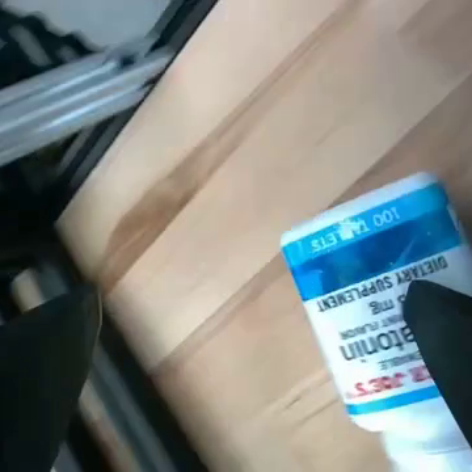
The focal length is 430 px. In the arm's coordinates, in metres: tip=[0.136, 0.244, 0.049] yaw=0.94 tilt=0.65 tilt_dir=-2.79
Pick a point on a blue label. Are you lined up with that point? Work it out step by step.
Blue label: pixel (375, 255)
Going straight down, the gripper lands at: (298, 297)
Offset right in the image: about 0.022 m
Offset up in the image: about 0.014 m
Image right, in the arm's axes = (cos(yaw), sin(yaw)) = (cos(0.94), sin(0.94)) = (0.590, 0.808)
Image up, in the arm's axes = (-sin(yaw), cos(yaw)) = (-0.808, 0.590)
Move = offset right * image right + offset up * image up = 0.022 * (0.590, 0.808) + 0.014 * (-0.808, 0.590) = (0.002, 0.026) m
Target = tip + move = (0.136, 0.244) + (0.002, 0.026) = (0.138, 0.270) m
Length of the move = sqrt(0.002^2 + 0.026^2) = 0.026 m
Lined up (within 0.02 m)? 0.026 >= 0.02, so no
